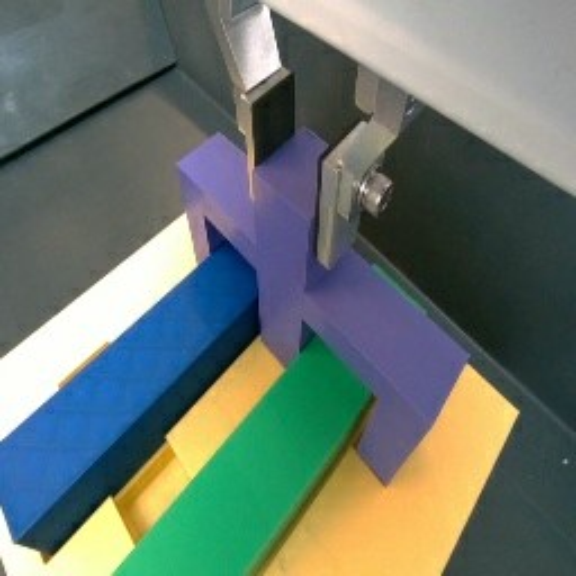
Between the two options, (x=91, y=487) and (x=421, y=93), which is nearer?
(x=421, y=93)

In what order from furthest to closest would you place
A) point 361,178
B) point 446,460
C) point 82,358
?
1. point 82,358
2. point 446,460
3. point 361,178

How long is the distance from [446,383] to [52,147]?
1.384 feet

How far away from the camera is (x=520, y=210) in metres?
0.23

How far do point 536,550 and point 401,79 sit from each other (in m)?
0.25

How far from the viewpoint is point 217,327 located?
0.19 meters

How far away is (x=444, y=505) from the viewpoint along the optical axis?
17.4 cm

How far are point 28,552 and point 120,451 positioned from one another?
5.4cm

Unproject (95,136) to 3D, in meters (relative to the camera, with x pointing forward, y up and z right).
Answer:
(0.389, 0.127, -0.208)

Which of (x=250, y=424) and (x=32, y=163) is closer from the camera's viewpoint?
(x=250, y=424)

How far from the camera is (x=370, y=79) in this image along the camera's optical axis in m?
0.11

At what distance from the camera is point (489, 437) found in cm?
18.9

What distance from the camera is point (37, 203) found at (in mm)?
341

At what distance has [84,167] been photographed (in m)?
0.36

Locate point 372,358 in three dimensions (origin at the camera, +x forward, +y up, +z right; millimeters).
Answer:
(139, -21, 36)

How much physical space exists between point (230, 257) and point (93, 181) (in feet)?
0.76

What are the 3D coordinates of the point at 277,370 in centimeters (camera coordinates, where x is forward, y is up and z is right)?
(20.6, -3.6, -0.2)

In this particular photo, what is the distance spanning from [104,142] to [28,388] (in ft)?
0.83

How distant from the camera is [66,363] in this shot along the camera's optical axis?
206mm

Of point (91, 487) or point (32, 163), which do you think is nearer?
point (91, 487)

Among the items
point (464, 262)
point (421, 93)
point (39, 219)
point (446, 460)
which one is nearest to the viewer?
point (421, 93)

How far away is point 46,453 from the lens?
0.512ft

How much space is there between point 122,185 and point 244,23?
0.904 feet
